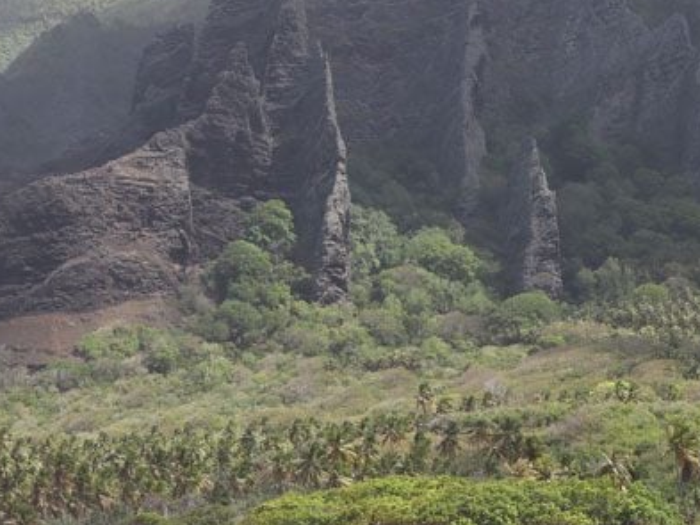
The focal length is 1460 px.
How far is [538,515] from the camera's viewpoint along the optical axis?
69214 millimetres

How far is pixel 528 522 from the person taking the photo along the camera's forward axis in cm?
6929

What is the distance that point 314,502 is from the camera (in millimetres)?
78654

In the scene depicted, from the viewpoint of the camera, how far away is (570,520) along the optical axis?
68.4 metres

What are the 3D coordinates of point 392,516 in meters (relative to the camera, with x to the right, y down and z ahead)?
(2.13, 12.68, 72.23)

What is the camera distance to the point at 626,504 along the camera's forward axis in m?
69.7

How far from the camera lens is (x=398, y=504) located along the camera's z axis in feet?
241

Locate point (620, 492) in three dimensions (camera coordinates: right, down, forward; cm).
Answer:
(1322, 1128, 7187)

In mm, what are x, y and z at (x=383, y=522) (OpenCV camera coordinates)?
(1694, 12993, 72436)

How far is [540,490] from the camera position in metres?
71.9

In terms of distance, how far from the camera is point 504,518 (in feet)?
227

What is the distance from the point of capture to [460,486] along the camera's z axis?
248ft
